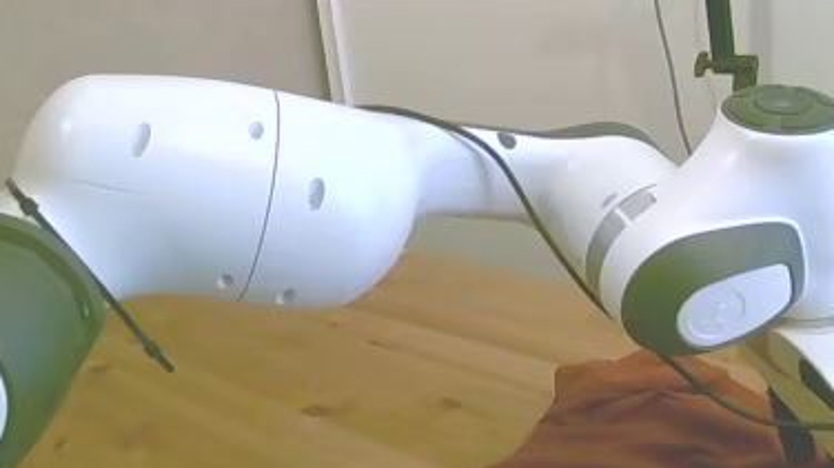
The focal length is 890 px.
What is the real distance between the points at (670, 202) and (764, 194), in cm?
5.0
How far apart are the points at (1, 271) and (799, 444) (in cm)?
59.7
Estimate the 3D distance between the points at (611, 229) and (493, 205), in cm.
8.2
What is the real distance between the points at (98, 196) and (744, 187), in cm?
34.0
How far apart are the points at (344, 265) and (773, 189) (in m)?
0.25
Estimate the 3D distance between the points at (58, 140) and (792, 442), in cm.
58.0
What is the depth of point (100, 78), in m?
0.41
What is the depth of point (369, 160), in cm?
42.0
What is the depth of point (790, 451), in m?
0.68
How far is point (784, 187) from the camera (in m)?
0.49
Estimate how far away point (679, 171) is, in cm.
51.8
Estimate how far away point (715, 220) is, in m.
0.49
